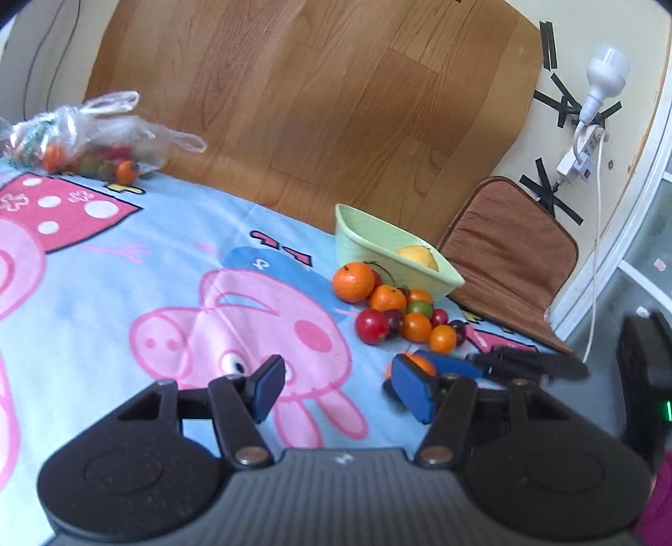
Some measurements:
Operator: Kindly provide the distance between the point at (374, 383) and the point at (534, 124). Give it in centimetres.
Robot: 54.5 cm
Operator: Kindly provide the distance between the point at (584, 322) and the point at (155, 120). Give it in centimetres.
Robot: 99.4 cm
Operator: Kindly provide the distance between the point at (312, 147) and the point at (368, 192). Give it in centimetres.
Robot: 11.9 cm
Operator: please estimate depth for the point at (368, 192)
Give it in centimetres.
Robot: 50.2 cm
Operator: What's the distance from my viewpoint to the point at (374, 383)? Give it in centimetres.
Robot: 22.3 cm
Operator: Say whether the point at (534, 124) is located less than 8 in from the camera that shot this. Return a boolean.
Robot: false
